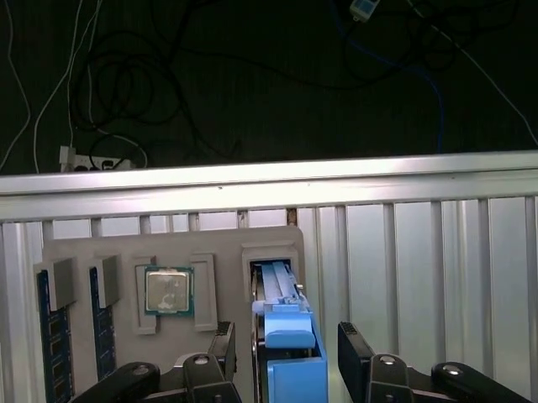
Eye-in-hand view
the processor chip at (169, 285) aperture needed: 34 mm
